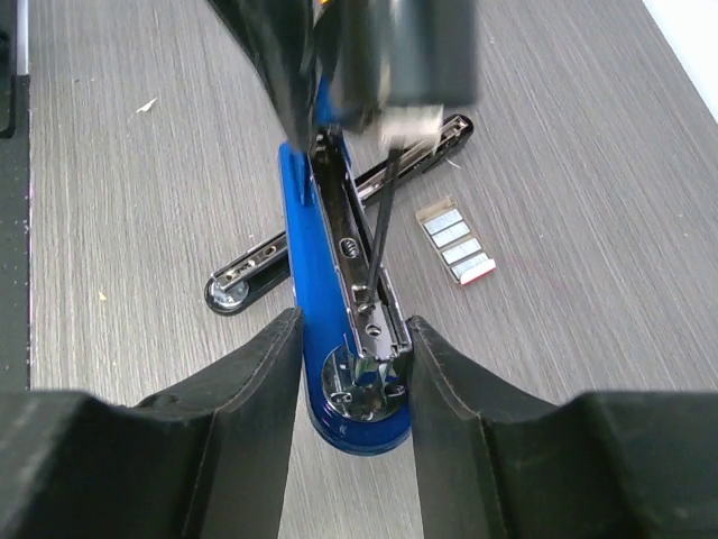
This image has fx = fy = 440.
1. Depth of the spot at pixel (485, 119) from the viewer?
453 millimetres
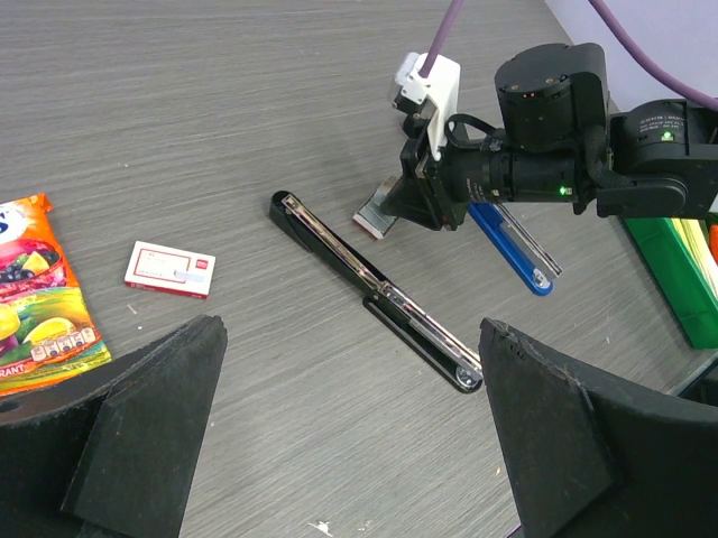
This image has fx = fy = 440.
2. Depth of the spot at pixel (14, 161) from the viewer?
382 millimetres
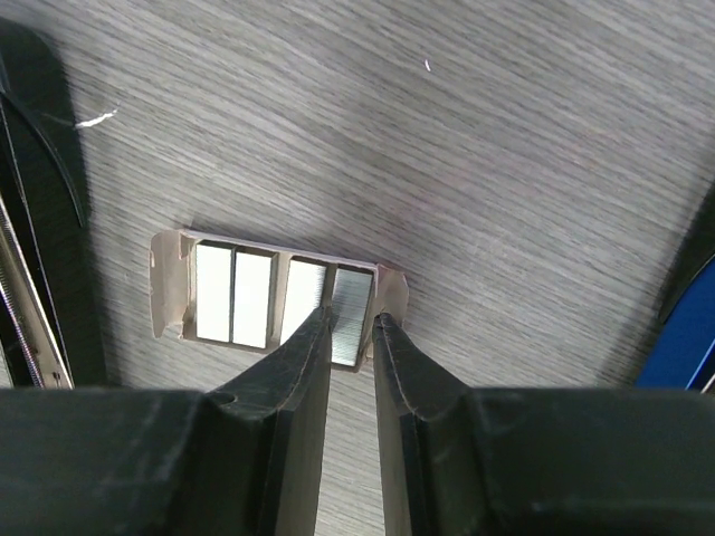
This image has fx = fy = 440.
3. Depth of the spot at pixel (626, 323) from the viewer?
149 millimetres
